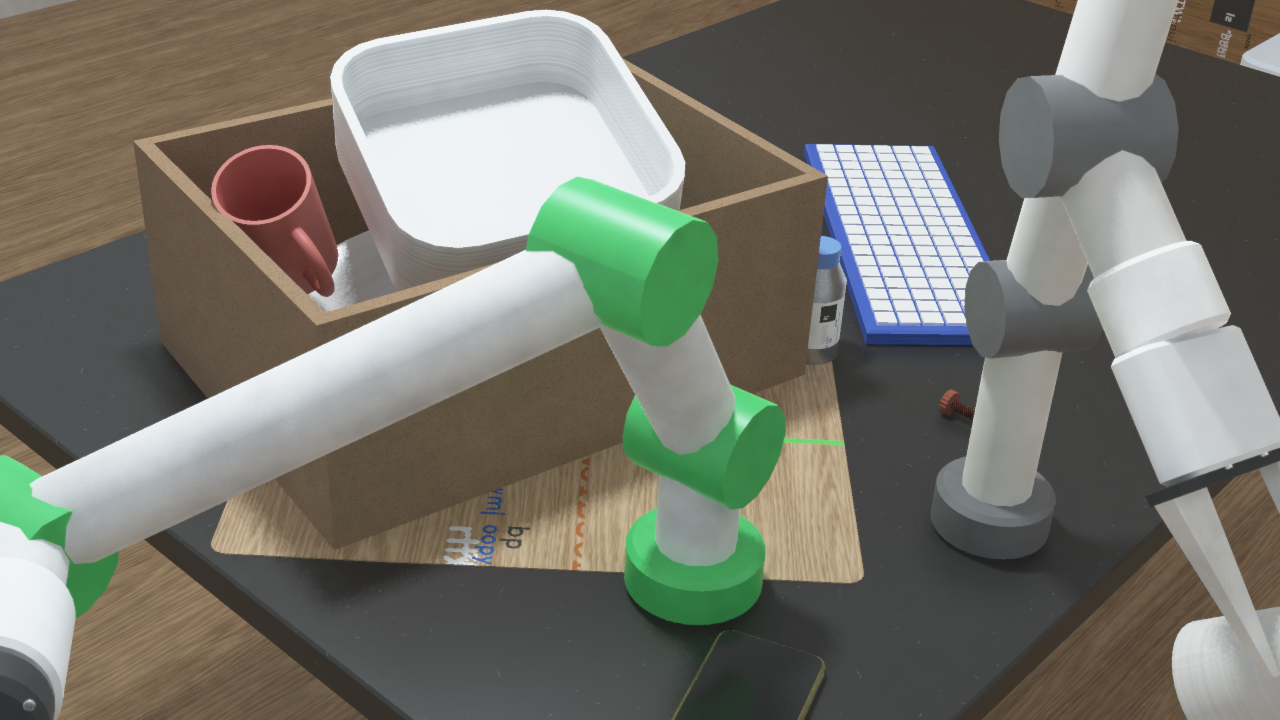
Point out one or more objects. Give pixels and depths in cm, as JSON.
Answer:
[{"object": "bin", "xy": [489, 136], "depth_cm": 119.1}, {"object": "keyboard", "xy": [899, 241], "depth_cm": 138.7}]

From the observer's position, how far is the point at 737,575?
3.169 ft

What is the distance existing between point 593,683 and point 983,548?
282 mm

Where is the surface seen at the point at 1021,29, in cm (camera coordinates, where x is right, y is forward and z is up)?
(45.9, 190.2, 39.8)

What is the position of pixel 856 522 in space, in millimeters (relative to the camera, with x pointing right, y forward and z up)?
(147, 1073, -110)

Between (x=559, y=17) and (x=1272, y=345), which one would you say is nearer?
(x=559, y=17)

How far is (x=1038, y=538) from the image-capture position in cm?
104.2

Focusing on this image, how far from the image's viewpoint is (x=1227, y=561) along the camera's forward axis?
0.715 metres

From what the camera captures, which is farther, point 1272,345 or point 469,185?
point 1272,345

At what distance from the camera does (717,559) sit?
0.972m

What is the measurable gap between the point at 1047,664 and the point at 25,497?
1.421 metres

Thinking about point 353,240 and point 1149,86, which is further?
point 353,240

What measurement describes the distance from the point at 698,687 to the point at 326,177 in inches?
21.02

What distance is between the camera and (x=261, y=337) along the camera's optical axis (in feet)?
3.354

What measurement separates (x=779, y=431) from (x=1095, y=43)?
303 millimetres

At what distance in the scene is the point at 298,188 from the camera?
110.6cm

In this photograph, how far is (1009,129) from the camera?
0.796m

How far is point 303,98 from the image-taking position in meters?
3.277
